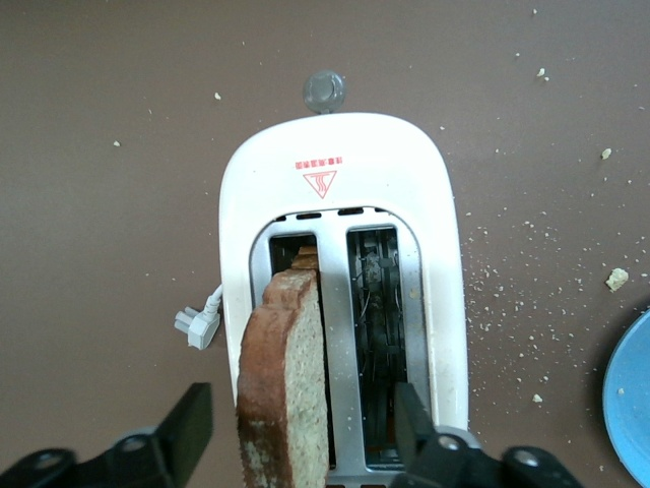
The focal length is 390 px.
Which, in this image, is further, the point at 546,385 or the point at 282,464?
the point at 546,385

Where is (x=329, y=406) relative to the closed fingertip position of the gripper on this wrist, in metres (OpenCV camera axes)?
(0.011, 0.024, 0.051)

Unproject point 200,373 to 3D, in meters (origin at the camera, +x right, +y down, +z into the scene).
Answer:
(-0.128, 0.126, 0.394)

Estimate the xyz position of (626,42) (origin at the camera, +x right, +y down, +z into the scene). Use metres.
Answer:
(0.244, -0.169, 0.320)

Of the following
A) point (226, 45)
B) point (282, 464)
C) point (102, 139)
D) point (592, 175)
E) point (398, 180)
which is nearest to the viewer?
point (282, 464)

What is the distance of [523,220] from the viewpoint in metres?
0.34

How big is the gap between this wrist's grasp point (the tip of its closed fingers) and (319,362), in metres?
0.04

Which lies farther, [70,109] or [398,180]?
[70,109]

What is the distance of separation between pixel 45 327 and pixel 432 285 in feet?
1.39

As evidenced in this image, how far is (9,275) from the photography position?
1.378ft

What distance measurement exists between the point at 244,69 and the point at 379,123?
0.742 ft

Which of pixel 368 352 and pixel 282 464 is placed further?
pixel 368 352

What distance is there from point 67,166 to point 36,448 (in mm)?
310

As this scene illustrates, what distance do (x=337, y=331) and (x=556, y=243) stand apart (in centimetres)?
23.5

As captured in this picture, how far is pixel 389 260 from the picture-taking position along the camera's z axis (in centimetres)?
20.9

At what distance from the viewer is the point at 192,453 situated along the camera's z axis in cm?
13.4

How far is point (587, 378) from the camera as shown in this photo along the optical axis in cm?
33.9

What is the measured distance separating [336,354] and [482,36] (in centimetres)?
29.9

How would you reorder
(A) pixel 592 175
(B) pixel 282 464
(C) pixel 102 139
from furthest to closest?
(C) pixel 102 139
(A) pixel 592 175
(B) pixel 282 464

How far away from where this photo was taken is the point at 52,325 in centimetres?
41.6

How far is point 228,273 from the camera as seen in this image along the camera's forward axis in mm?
212

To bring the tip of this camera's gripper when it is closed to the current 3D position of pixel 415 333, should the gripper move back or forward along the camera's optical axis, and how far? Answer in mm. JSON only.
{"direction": "forward", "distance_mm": 36}

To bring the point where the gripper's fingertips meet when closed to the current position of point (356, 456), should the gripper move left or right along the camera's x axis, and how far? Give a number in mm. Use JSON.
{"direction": "right", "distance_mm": 26}

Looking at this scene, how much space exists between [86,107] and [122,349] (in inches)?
9.80

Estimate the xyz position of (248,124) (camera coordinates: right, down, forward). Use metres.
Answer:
(-0.075, -0.117, 0.370)

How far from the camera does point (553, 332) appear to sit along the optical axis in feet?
1.12

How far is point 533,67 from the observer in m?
0.33
